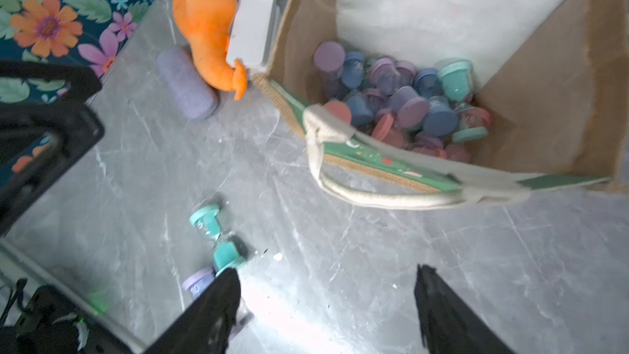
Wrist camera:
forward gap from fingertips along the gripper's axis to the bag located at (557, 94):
140 mm
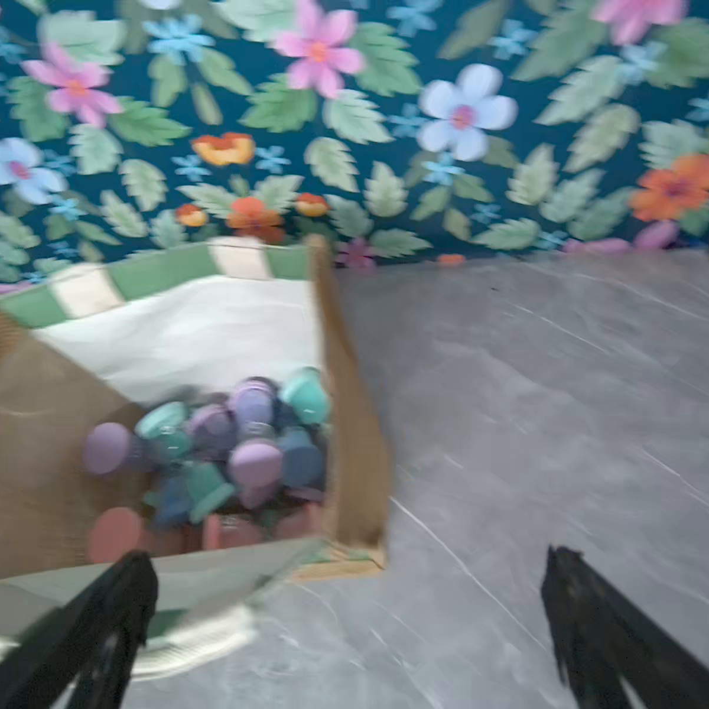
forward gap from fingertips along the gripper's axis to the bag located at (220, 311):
235 mm
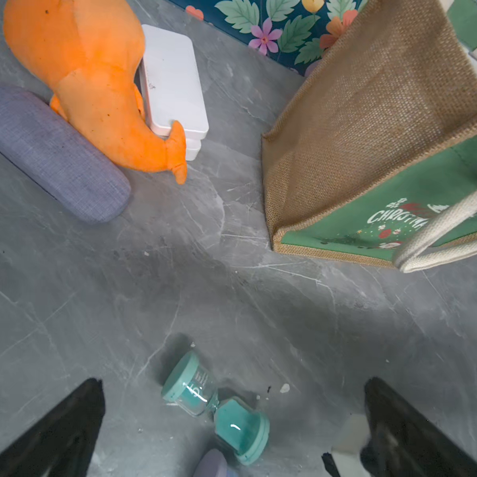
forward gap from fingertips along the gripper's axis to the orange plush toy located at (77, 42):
233 mm
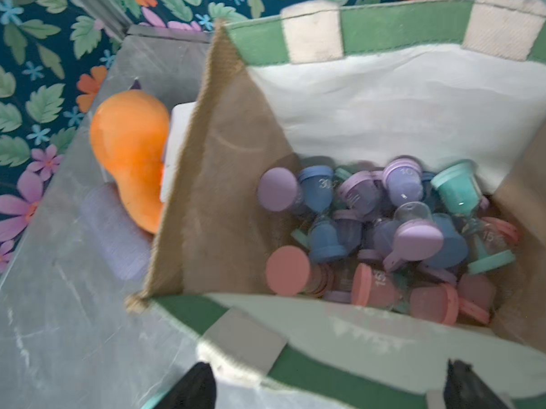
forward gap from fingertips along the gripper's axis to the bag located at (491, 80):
159 mm
